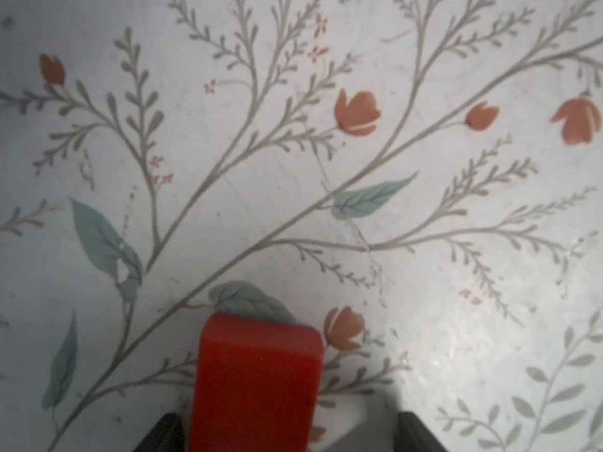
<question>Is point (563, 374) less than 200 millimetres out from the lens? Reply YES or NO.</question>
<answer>YES</answer>
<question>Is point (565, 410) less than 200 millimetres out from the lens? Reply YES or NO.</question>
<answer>YES</answer>
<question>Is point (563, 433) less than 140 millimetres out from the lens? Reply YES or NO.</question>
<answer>YES</answer>
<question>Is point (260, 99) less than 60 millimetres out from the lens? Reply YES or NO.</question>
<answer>NO</answer>
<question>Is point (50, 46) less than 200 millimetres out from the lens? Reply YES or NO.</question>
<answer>YES</answer>
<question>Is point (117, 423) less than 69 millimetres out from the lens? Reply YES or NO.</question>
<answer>NO</answer>
